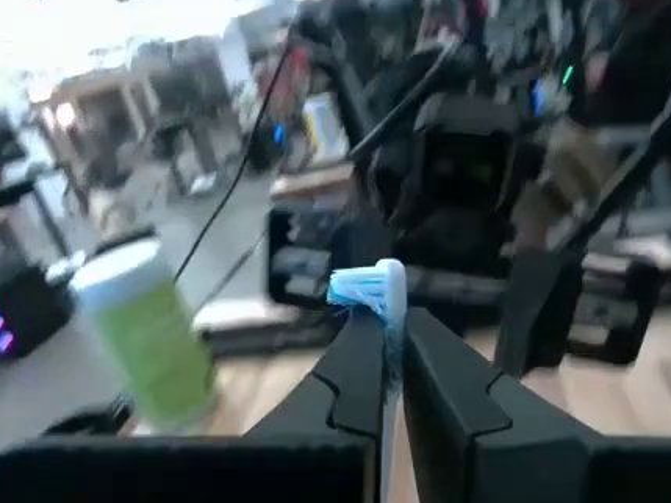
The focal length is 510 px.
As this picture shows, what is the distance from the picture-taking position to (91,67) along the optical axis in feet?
13.869

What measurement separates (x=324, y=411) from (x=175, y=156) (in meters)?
4.908

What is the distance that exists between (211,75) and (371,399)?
16.123ft

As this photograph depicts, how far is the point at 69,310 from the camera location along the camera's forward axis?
123.35 inches

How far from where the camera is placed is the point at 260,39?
4.586 meters

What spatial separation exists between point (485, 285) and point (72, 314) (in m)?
3.407

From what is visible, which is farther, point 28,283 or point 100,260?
point 28,283

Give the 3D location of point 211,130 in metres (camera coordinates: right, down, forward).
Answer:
(-1.145, -1.126, 4.708)

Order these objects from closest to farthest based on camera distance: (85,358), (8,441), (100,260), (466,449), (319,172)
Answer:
(466,449) < (100,260) < (319,172) < (8,441) < (85,358)

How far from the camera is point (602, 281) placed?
0.221 m

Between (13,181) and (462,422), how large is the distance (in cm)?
394.4

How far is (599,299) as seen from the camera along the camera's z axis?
0.224 meters

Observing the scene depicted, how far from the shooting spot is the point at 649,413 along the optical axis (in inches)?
17.28

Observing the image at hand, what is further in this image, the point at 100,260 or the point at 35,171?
the point at 35,171

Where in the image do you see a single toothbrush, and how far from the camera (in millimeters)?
(376, 292), 102 millimeters

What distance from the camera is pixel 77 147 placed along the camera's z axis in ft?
14.185

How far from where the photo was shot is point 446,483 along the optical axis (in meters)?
0.069

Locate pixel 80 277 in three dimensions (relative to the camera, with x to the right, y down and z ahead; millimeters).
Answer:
(-287, 29, 569)
